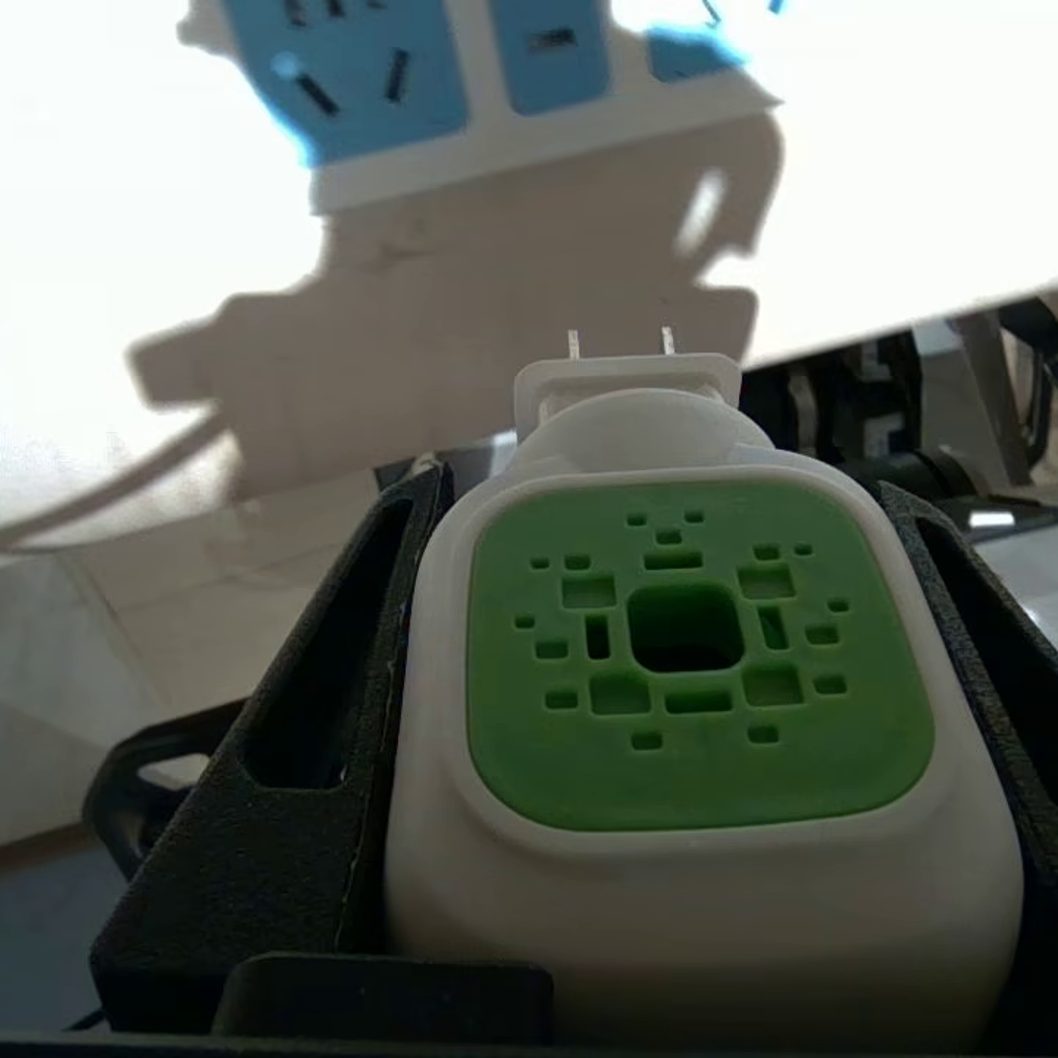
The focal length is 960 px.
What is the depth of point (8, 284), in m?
0.193
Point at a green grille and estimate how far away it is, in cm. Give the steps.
Location: (697, 695)
Edge pixels: (468, 663), (908, 647)
Size in the image = sqrt((908 - 468)^2 + (663 - 647)^2) = 440 px
True size ≈ 3.6 cm
Distance from the camera = focal length * true size / size in the image = 960 * 3.6 / 440 = 7.9 cm
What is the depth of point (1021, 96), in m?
0.203
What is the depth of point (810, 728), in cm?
7.3
